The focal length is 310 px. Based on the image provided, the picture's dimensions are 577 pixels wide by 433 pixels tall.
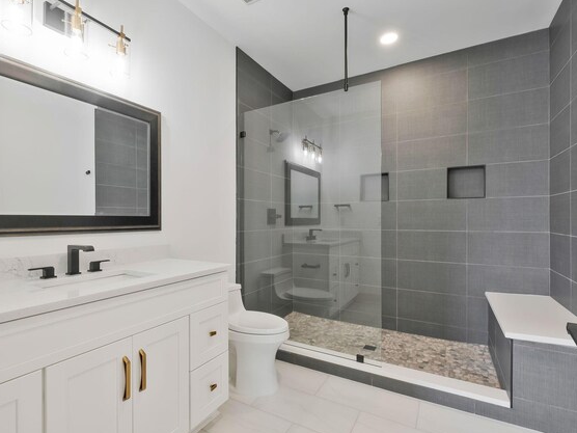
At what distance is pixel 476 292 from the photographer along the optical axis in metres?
2.83

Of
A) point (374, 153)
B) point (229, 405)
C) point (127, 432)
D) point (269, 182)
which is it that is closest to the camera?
point (127, 432)

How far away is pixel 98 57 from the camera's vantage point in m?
1.63

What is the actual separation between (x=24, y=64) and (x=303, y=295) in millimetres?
2411

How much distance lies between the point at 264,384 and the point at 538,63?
3.25 m

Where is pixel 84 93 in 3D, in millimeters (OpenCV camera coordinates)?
(-1059, -635, 1569)

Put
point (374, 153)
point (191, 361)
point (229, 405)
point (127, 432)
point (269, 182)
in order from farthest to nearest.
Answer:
1. point (269, 182)
2. point (374, 153)
3. point (229, 405)
4. point (191, 361)
5. point (127, 432)

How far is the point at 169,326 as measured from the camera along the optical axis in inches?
55.2

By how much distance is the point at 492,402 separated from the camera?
186cm

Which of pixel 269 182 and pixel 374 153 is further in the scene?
pixel 269 182

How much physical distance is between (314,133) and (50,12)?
183 cm

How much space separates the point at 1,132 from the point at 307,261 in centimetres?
218

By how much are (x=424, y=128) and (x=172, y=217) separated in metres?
2.42

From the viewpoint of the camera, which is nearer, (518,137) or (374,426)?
(374,426)

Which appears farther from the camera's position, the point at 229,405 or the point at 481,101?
the point at 481,101

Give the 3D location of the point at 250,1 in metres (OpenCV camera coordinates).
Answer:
(-0.26, -1.48, 2.14)

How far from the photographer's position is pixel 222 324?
5.75 ft

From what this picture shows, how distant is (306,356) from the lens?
7.93 feet

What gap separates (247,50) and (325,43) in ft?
2.27

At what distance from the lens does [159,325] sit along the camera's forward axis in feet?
4.43

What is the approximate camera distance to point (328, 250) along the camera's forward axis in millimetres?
2649

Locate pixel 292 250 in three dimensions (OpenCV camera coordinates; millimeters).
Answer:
(28, 312, 2840)

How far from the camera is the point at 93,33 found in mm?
1605
